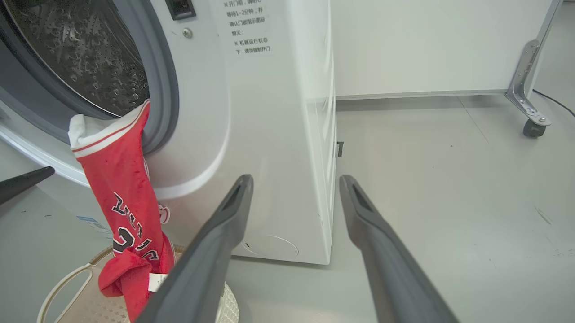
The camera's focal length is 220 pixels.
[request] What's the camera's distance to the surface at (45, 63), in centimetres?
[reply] Maybe 32.6 cm.
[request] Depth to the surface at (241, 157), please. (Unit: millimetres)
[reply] I'd say 250 mm.
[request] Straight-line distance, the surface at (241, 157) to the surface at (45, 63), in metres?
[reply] Looks like 0.367 m.
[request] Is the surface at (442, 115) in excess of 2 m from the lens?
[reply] No.
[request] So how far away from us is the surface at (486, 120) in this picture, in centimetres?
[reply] That's 67.7 cm.
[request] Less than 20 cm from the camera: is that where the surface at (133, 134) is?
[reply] No.
